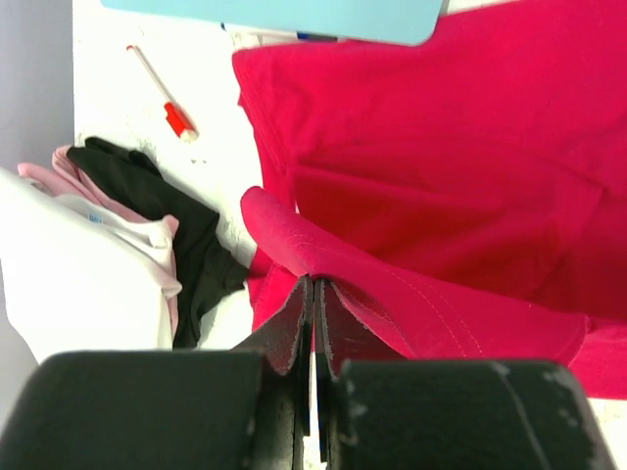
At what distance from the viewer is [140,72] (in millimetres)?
362

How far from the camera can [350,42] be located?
26.1cm

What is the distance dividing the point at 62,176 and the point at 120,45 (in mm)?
140

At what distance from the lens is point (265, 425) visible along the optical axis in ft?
0.138

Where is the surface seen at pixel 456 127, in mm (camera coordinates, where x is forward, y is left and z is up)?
(250, -90, 71)

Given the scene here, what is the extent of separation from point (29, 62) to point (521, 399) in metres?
0.534

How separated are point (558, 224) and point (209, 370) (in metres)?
0.252

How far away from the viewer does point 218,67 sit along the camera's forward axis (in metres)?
0.323

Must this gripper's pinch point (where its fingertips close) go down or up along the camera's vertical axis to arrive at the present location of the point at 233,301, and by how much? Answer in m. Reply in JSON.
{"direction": "down", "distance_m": 0.042}

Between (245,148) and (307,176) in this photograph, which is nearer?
(307,176)

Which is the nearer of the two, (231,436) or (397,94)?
(231,436)

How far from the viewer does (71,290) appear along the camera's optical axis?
35.0cm

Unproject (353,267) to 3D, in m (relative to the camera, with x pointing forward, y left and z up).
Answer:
(0.159, -0.014, -0.013)

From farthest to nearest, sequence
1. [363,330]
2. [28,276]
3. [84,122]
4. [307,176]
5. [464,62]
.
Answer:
1. [84,122]
2. [28,276]
3. [307,176]
4. [464,62]
5. [363,330]

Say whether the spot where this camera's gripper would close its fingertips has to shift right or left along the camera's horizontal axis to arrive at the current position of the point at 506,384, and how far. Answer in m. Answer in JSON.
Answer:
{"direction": "right", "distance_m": 0.018}

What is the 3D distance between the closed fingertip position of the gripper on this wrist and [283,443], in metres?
0.094

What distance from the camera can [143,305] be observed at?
308mm

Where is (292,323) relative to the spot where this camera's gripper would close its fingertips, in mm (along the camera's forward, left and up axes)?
(-52, 5, -3)

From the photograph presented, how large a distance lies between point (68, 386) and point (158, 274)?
0.288 metres

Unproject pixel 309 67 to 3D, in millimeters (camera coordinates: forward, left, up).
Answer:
(268, 7, 119)

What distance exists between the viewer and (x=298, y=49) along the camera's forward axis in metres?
0.267

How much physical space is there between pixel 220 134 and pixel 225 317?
17.0cm

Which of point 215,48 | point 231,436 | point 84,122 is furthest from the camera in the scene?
point 84,122

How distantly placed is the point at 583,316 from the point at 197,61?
0.347 meters

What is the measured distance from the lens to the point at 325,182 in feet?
0.900

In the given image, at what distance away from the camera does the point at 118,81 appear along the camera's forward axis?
377 mm
